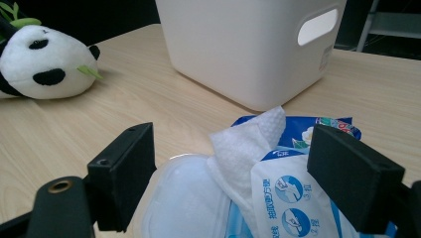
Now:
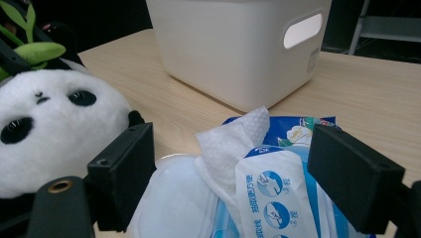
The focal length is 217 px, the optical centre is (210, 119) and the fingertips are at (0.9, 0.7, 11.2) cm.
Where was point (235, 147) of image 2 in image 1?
[250, 148]
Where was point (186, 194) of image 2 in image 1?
[197, 196]
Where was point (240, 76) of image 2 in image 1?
[252, 74]
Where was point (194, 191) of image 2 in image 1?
[205, 193]
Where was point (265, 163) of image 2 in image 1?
[284, 167]
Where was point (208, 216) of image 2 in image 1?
[220, 220]
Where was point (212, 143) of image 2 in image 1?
[227, 144]
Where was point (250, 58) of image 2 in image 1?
[263, 55]
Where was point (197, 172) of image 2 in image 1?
[208, 173]
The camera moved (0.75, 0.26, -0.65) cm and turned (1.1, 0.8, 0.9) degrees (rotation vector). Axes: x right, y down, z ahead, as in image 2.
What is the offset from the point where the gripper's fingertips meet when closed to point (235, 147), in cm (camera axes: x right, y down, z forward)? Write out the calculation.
In image 1: (250, 148)
Lens distortion: small
Corrected for the turn = (250, 148) rotated by (-1.1, -0.8, -0.9) degrees = (247, 152)
Shift in x = 247 - 235 = 12 px
Pixels from centre = 247 - 210 = 37 px
Depth = (focal length · move right - pixels from centre · move ahead) / shift = (217 · 0.75 - 37 · (-0.65)) / 12 = (162.75 - (-24.05)) / 12 = 186.8 / 12 = 15.6 cm
Right of the camera = (x - centre x) · depth / focal length = (235 - 210) · 15.6 / 217 = 1.8 cm
Down from the camera = (y - centre y) · depth / focal length = (147 - 119) · 15.6 / 217 = 2.0 cm
From the fingertips = (right, down, depth) - fingertips = (1.8, 2.0, 15.6) - (0.9, 0.7, 11.2) = (0.9, 1.3, 4.4) cm
Between the fingers? no
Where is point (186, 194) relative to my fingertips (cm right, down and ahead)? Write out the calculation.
In image 1: (197, 196)
Lens distortion: small
Corrected for the turn = (197, 196) rotated by (-1.1, -0.8, -0.9) degrees = (195, 201)
Shift in x = 195 - 186 = 9 px, too small to triangulate
Depth ≈ 16.3 cm
Right of the camera = (x - centre x) · depth / focal length = (186 - 210) · 16.3 / 217 = -1.8 cm
Down from the camera = (y - centre y) · depth / focal length = (194 - 119) · 16.3 / 217 = 5.6 cm
From the fingertips = (right, down, depth) - fingertips = (-1.8, 5.6, 16.3) - (0.9, 0.7, 11.2) = (-2.7, 4.9, 5.1) cm
Between the fingers? no
